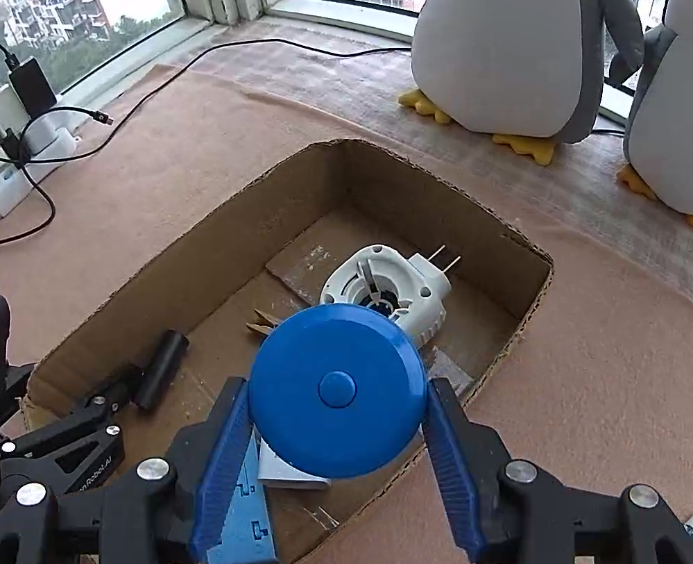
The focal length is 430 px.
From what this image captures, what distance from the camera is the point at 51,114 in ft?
1.237

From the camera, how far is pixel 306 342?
113mm

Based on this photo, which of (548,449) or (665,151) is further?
(665,151)

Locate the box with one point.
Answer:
(528, 310)

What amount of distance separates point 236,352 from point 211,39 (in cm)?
48.9

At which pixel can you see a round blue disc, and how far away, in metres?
[334, 344], 0.113 metres

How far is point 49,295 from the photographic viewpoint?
0.301m

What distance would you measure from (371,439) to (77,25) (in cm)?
60.9

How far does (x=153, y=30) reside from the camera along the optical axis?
0.509m

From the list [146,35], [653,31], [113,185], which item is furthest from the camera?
[146,35]

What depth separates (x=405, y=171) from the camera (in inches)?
9.92

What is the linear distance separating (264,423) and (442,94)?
1.084ft

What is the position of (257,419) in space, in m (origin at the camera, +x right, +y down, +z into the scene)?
(-0.024, 0.037, 0.110)

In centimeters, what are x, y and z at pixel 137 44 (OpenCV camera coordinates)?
(-30.3, -34.5, 50.0)

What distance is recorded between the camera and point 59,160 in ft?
1.253

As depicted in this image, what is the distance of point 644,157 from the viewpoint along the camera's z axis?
0.933ft

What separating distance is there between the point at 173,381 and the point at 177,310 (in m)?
0.045

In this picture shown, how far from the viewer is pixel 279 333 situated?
115 mm

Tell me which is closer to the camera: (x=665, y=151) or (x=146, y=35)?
(x=665, y=151)
